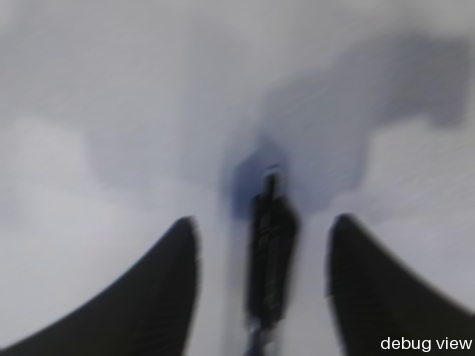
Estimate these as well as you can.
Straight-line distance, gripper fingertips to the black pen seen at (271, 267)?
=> It measures 1.9cm.
